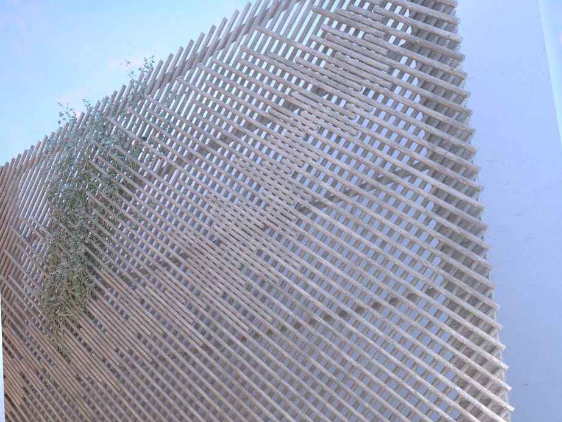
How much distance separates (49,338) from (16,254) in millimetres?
1195

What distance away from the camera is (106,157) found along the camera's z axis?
4.89 meters

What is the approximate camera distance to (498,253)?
3.82m

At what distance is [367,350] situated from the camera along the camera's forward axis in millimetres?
3050

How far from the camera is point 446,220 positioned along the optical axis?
305 cm

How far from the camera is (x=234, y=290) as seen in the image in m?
3.66

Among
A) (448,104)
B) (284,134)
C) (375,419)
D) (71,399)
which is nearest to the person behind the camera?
(375,419)

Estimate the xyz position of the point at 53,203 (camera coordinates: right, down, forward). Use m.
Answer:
(-2.20, -0.06, 5.24)

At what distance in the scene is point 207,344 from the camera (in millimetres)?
3627

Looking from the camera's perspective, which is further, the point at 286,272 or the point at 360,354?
the point at 286,272

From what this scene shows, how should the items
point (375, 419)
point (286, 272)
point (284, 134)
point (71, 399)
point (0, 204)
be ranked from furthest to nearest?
point (0, 204)
point (286, 272)
point (71, 399)
point (284, 134)
point (375, 419)

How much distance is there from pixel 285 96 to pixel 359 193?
0.97 meters

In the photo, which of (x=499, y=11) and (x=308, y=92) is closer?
(x=308, y=92)

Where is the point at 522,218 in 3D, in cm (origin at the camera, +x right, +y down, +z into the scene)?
(172, 6, 382)

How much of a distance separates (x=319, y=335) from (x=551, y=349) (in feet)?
5.31

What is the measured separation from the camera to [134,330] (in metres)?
4.07

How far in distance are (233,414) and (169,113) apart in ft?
8.19

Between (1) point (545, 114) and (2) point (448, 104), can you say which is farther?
(1) point (545, 114)

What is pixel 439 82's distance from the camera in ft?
11.2

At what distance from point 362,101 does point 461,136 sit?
722 mm

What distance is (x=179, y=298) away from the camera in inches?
154

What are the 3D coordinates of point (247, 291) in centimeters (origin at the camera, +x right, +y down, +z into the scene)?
(-23, 53, 361)

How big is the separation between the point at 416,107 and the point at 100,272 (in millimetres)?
2805
